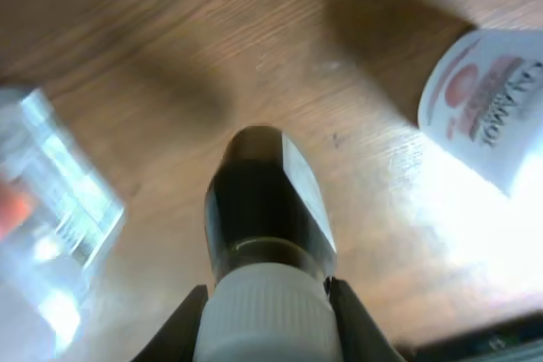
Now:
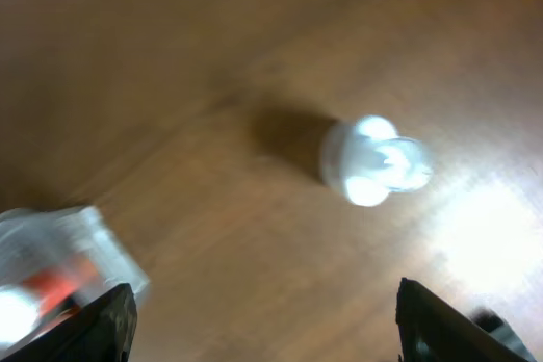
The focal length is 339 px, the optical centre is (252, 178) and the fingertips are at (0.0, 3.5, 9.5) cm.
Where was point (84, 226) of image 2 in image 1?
[25, 127]
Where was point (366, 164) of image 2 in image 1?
out of view
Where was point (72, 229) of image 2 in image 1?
[2, 134]
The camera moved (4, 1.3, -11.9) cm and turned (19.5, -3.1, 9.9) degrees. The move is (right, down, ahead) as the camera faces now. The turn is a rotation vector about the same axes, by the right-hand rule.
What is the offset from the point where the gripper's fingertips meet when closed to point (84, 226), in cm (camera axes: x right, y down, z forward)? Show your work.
Same point in image 1: (25, 127)
Lens distortion: small
Without the rotation = (25, 127) rotated by (-19.5, 3.1, -9.9) degrees = (50, 281)
Shift in y = 281 − 226 = 55 px
Pixels from centre = 281 − 178 = 103 px
Depth = (focal length × move down − pixels from centre × move ahead) ÷ shift = (339 × 1.3 − 103 × (-11.9)) ÷ 55 = (440.7 − (-1225.7)) ÷ 55 = 1666.4 ÷ 55 = 30.3 cm
Right of the camera = (x − centre x) × depth ÷ focal length = (84 − 252) × 30.3 ÷ 339 = -15.0 cm
Down from the camera = (y − centre y) × depth ÷ focal length = (226 − 178) × 30.3 ÷ 339 = 4.3 cm
Offset = (right, down, depth) − fingertips = (-15.0, 4.3, 30.3) − (0.0, 3.5, 9.5) = (-15.0, 0.8, 20.8) cm
Would the fingertips close on that exact spot? no
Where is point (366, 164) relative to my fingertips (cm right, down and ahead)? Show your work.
Same point in image 1: out of view, so can't triangulate
Estimated depth ≈ 20.9 cm
Right of the camera = (x − centre x) × depth ÷ focal length = (366 − 252) × 20.9 ÷ 339 = 7.0 cm
Down from the camera = (y − centre y) × depth ÷ focal length = (164 − 178) × 20.9 ÷ 339 = -0.9 cm
Offset = (right, down, depth) − fingertips = (7.0, -0.9, 20.9) − (0.0, 3.5, 9.5) = (7.0, -4.4, 11.4) cm
Would the fingertips close on that exact spot? no
